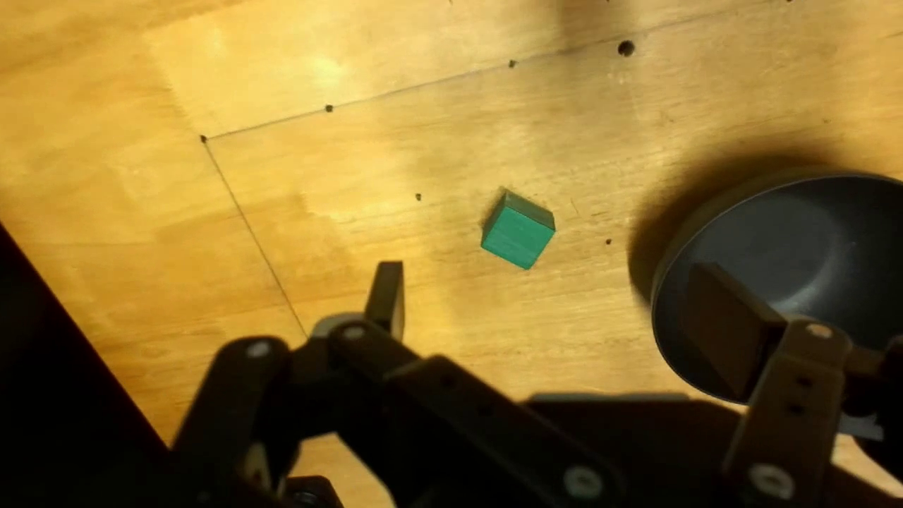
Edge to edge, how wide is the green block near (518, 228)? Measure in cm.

Roughly 4.7 cm.

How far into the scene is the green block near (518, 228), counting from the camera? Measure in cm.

Roughly 38.7 cm from the viewpoint.

